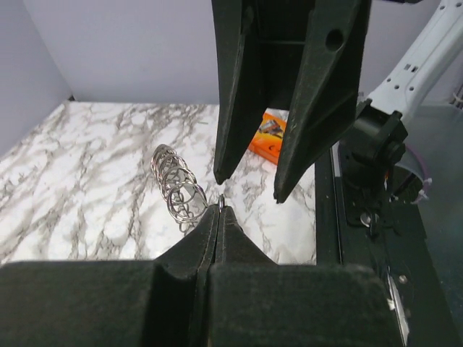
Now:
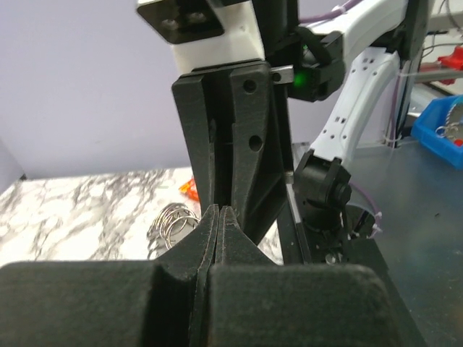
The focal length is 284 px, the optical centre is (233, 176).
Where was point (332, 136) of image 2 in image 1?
[396, 87]
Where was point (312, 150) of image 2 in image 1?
[369, 100]
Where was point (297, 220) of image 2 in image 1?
[337, 174]
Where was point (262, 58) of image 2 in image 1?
out of view
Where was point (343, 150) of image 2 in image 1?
[406, 103]
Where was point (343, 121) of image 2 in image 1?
[414, 69]
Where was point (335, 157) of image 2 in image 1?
[395, 111]
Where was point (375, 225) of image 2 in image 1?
[421, 191]
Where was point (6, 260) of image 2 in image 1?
[57, 173]
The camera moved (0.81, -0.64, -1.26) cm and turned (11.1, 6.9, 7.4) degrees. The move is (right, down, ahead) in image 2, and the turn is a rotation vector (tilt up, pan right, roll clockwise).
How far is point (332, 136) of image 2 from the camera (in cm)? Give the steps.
In image 1: (396, 87)
Lens distortion: small
With the camera's turn undone = (396, 87) rotated by (-11.1, -6.9, -7.4) degrees = (339, 132)
Parallax in x = 339 − 332 = 7 px, too small to triangulate
Depth ≈ 44.9 cm
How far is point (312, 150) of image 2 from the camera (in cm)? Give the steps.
In image 1: (369, 100)
Lens distortion: small
With the camera's turn undone = (369, 100) rotated by (-11.1, -6.9, -7.4) degrees = (319, 145)
Parallax in x = 319 − 312 = 7 px, too small to triangulate
Depth ≈ 45.9 cm
